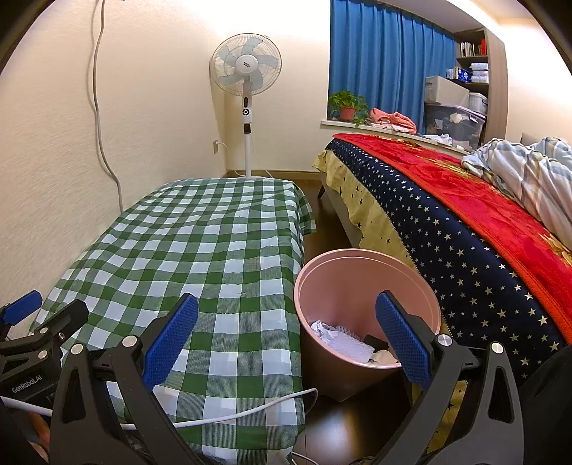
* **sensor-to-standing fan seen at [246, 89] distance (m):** 1.169
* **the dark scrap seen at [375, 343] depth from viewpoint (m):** 0.389
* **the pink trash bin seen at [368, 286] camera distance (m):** 0.422
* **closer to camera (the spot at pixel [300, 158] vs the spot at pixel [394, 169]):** spot at pixel [394, 169]
